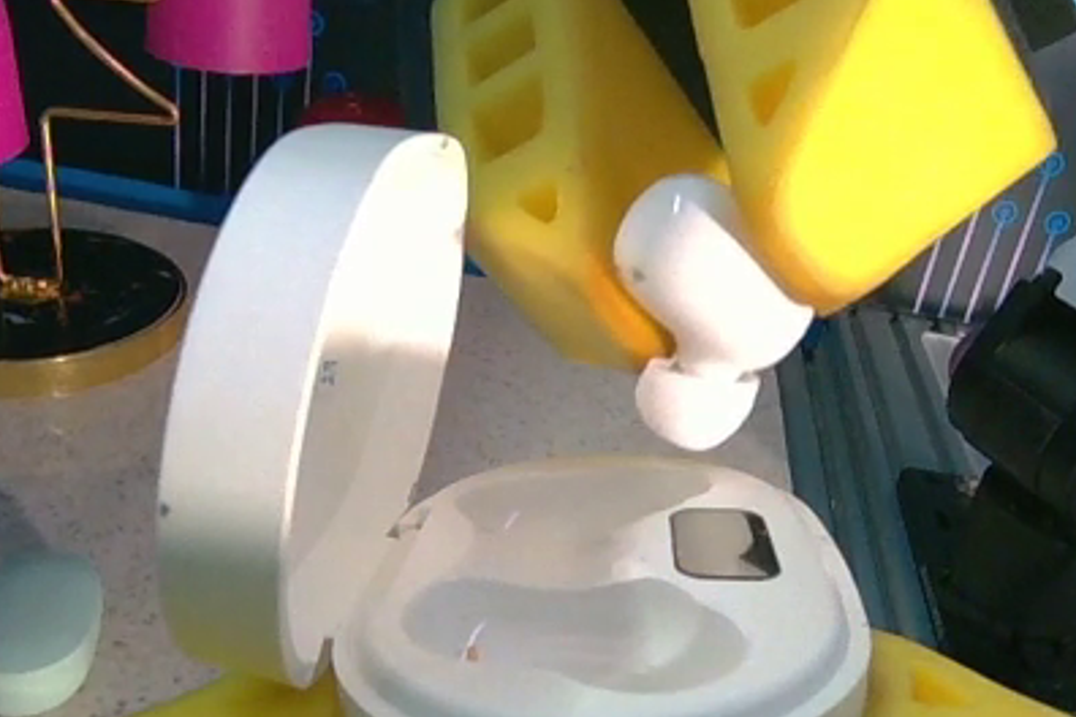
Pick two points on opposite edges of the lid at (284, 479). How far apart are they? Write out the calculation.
Physical size ≈ 3.7 cm
Endpoints: (239, 670), (369, 129)
Size in the image = √((369 - 239)² + (670 - 129)²) = 556 px
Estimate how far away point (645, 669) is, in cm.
6.7
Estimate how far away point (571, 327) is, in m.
0.11
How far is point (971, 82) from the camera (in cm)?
10.1
